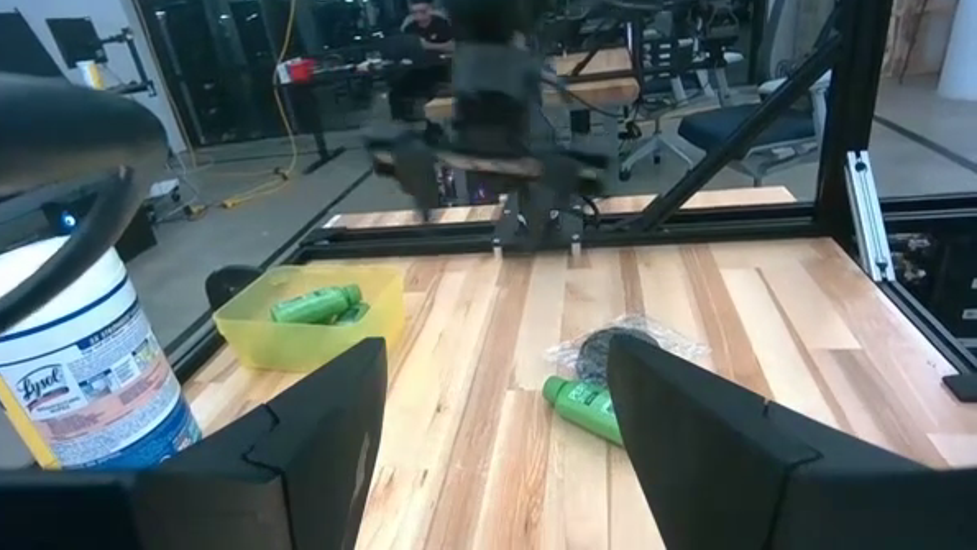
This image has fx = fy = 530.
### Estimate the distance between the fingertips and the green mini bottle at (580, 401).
34.7 cm

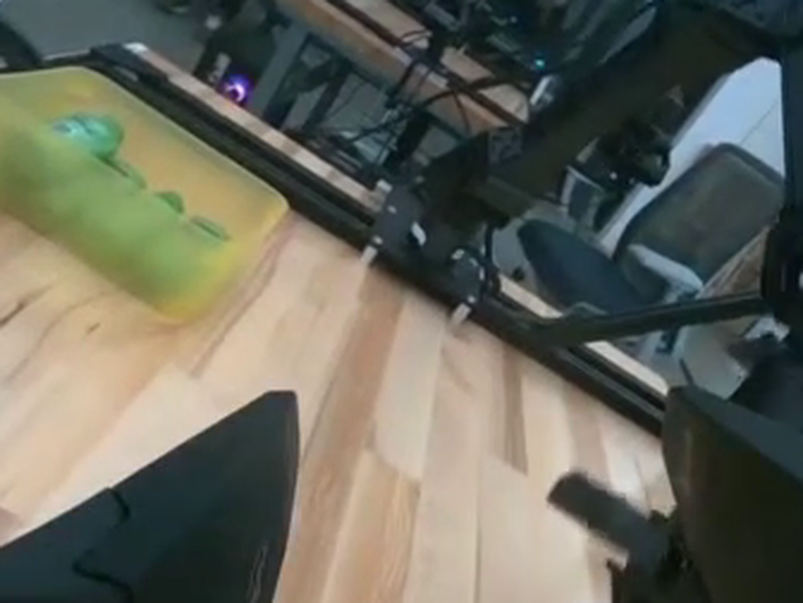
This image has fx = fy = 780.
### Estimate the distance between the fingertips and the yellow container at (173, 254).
40.9 cm

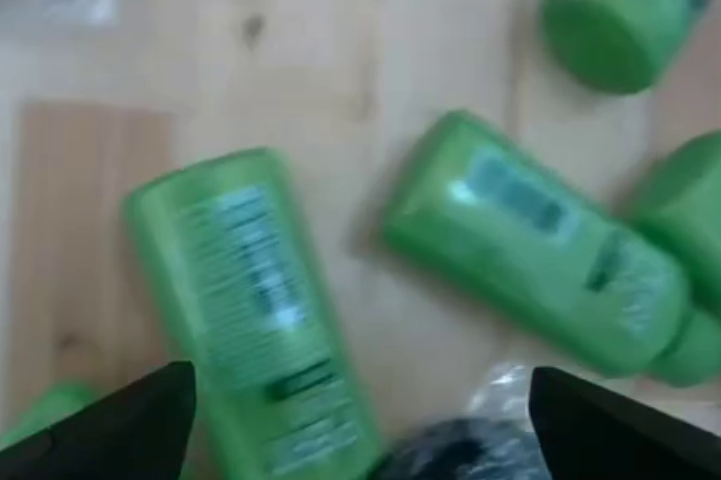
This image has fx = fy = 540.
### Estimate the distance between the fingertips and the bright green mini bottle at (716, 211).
10.7 cm

